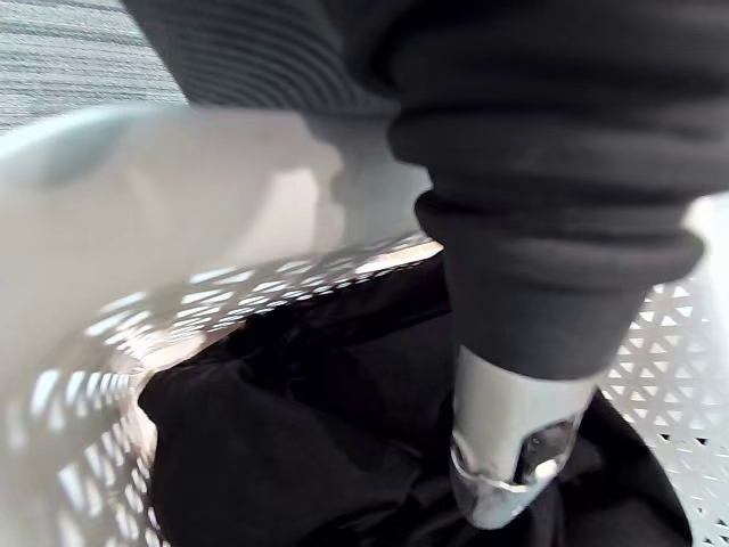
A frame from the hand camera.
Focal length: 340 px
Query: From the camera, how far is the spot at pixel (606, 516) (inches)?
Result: around 6.3 in
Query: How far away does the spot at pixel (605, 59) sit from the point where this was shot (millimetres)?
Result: around 36 mm
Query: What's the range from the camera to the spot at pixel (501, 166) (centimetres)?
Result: around 4.6 cm
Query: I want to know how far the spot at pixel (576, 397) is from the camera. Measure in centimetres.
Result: around 6.3 cm
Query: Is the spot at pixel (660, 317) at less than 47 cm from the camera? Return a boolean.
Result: true
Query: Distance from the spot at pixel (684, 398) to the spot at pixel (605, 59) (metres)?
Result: around 0.224 m
